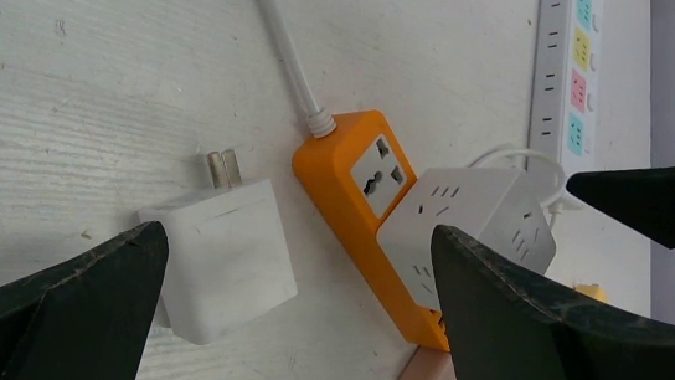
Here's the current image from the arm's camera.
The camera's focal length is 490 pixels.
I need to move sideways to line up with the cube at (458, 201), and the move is 7.5 cm right.
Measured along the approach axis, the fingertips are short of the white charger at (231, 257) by 2.0 cm.
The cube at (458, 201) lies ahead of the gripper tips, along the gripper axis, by 6.2 cm.
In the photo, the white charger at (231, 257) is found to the left of the gripper.
